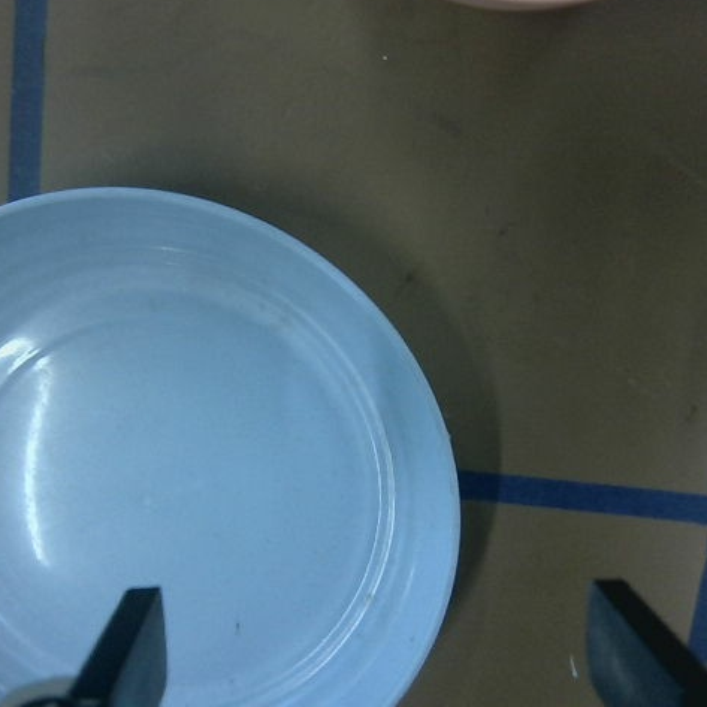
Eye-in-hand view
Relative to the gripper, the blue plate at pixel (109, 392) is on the left.
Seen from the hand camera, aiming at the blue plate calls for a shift up.
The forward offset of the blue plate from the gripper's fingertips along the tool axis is 66 millimetres.
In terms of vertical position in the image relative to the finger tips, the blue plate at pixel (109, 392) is further up.
